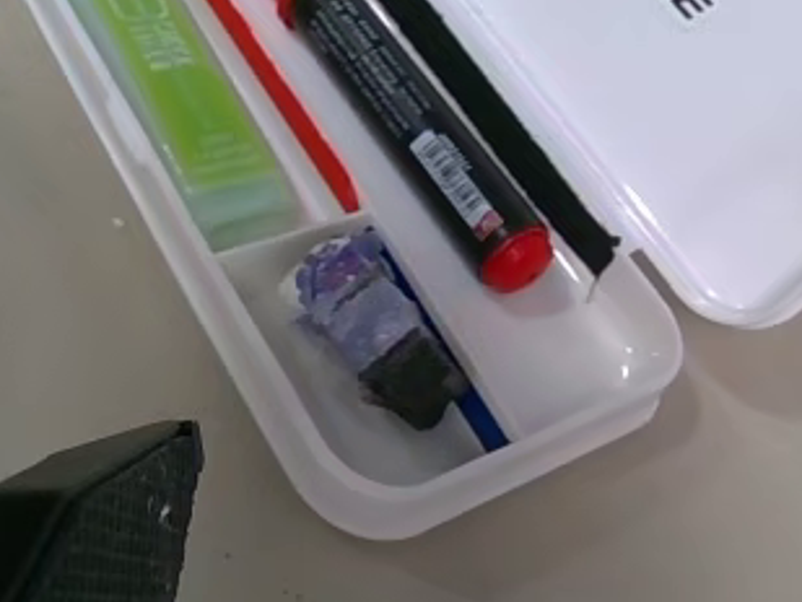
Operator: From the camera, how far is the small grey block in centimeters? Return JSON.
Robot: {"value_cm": 19.7}
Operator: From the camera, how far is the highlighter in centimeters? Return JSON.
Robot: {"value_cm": 22.2}
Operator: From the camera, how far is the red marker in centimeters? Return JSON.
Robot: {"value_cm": 23.7}
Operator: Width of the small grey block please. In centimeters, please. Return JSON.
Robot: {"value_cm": 1.9}
